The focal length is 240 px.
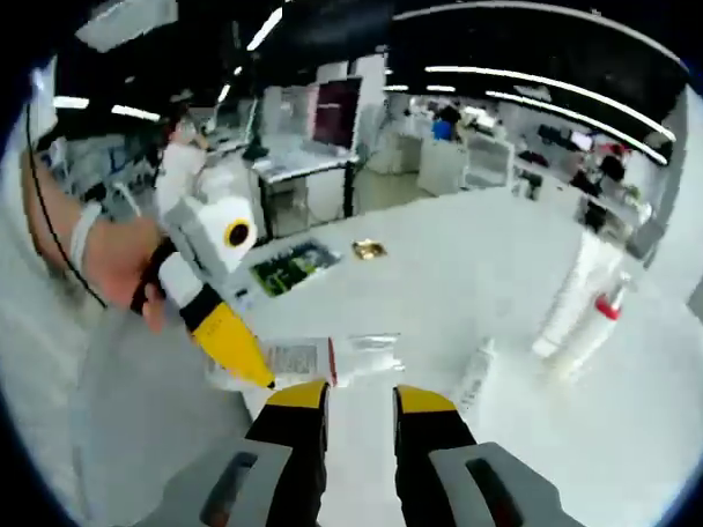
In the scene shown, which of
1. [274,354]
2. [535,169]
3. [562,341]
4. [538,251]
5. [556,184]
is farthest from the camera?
[535,169]

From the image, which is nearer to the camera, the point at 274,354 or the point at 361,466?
the point at 274,354

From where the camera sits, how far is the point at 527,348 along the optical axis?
26.6 centimetres

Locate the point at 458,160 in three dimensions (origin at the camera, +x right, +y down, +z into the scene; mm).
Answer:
(1121, -1114, 2262)

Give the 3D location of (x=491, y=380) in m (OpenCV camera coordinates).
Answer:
(0.170, 0.142, 0.237)

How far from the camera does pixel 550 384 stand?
8.27 inches

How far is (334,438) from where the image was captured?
0.200m

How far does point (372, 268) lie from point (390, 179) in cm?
312.8

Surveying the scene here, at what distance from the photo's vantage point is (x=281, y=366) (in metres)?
0.118

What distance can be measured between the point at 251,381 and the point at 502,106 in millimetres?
5264

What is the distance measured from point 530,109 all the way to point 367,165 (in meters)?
3.302

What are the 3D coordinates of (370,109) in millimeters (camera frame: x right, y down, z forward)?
(262, -2344, 3173)

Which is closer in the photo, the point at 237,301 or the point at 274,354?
the point at 274,354

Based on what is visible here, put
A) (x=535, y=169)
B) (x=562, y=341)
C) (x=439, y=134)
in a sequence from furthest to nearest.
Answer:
(x=439, y=134) > (x=535, y=169) > (x=562, y=341)

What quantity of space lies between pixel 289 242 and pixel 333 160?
0.258 meters

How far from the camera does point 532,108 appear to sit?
281.2cm

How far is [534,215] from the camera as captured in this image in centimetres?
69.6

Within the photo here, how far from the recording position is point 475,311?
0.338 meters

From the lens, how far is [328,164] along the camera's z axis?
599 millimetres

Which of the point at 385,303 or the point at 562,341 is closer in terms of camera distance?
the point at 562,341

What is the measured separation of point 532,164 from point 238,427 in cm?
311.6

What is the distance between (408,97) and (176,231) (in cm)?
509.2

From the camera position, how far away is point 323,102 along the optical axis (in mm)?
649
